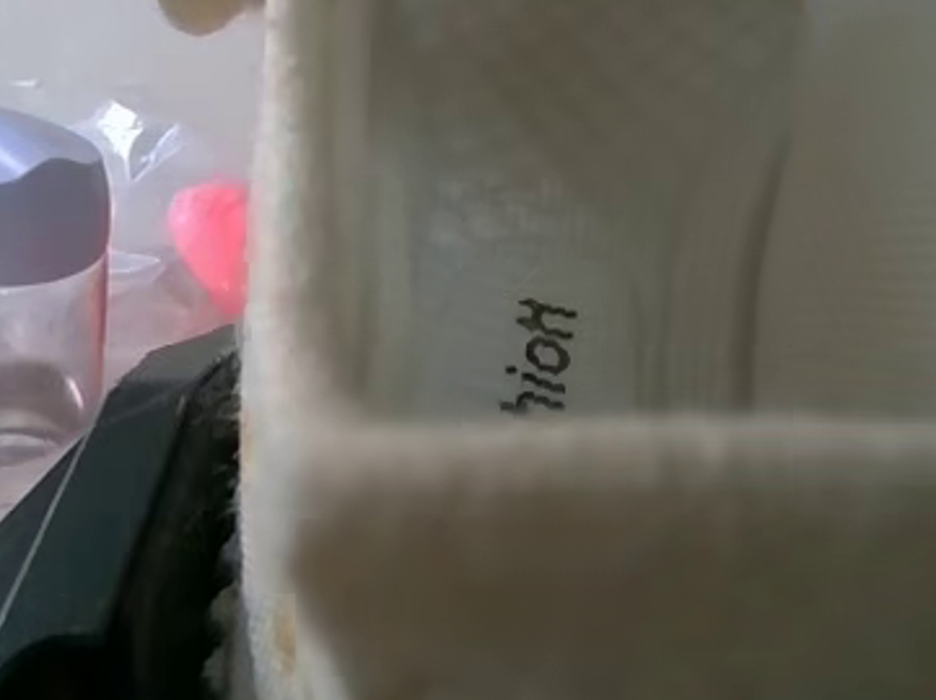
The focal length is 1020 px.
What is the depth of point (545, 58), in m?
0.100
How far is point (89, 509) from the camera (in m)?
0.065
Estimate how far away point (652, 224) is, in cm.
10.0
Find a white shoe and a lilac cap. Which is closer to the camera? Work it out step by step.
White shoe: at (763, 439), depth ≈ 5.5 cm
Lilac cap: at (3, 193), depth ≈ 26.2 cm
Comparison: 5.5 < 26.2
Answer: white shoe
